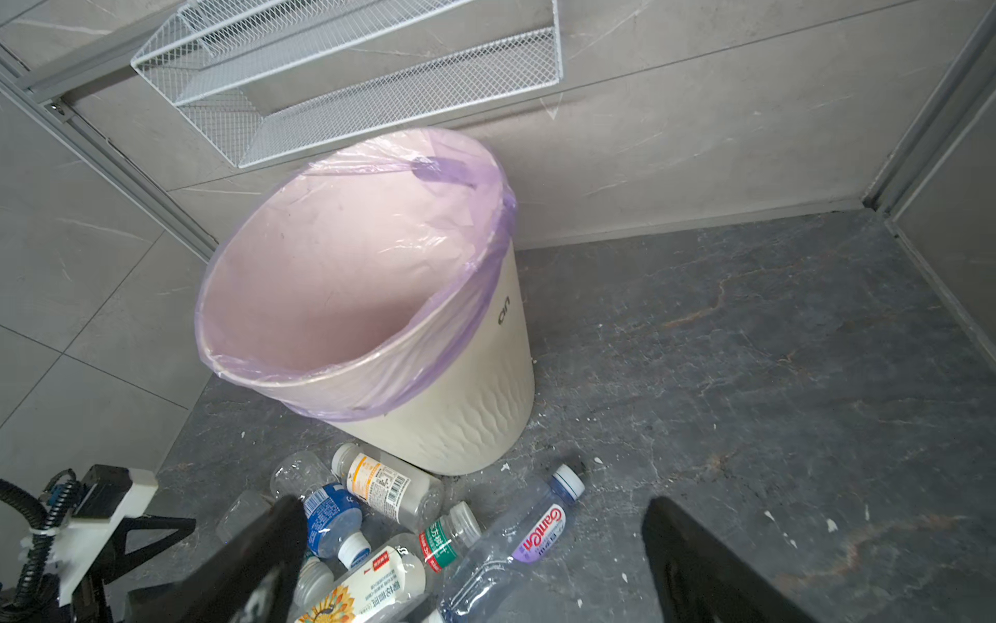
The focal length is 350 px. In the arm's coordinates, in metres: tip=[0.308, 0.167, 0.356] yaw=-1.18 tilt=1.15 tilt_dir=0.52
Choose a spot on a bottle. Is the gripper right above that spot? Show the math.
Bottle: at (493, 569)
Going straight down, the gripper lands at: (566, 579)
Offset right in the image ≈ -0.065 m
Offset up in the image ≈ 0.006 m
Image right, in the arm's axes = (cos(yaw), sin(yaw)) = (cos(-1.18), sin(-1.18)) = (0.381, -0.925)
Image up, in the arm's axes = (-sin(yaw), cos(yaw)) = (0.925, 0.381)
Move = offset right · image right + offset up · image up = -0.065 · (0.381, -0.925) + 0.006 · (0.925, 0.381) = (-0.019, 0.062) m
Goal = tip + move = (0.308, 0.167) + (-0.019, 0.062) = (0.289, 0.229) m
Length of the move = √((-0.019)² + 0.062²) = 0.065 m
Lined up (within 0.02 m)? 0.065 ≥ 0.02, so no
